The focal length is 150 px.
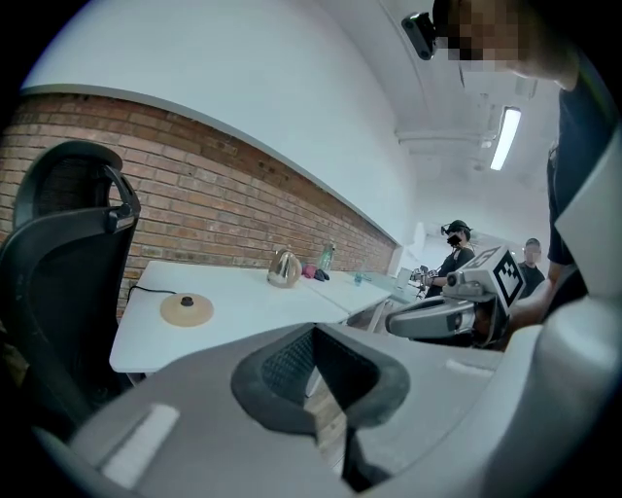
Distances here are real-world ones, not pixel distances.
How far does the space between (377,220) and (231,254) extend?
1672mm

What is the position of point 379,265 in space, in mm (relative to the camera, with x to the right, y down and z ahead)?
(1244, 298, 2700)

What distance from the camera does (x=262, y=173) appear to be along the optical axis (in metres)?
0.800

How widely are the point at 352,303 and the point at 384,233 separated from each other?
1913mm

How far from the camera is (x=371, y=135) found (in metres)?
1.274

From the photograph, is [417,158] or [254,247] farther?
[417,158]

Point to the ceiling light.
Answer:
(505, 135)

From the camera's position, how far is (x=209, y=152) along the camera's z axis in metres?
0.563

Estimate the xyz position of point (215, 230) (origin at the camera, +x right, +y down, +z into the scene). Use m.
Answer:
(-0.539, -0.106, 0.696)

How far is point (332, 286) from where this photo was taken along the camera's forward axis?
3.341 ft

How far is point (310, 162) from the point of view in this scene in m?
0.857

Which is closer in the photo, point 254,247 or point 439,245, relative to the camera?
point 254,247

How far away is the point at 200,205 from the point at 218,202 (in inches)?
3.62

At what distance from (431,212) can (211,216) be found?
414.2 centimetres

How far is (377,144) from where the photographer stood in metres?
1.396

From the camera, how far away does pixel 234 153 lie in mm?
652

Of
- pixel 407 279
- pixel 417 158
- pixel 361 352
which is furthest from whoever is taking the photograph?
pixel 417 158

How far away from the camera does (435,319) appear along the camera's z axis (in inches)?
4.95
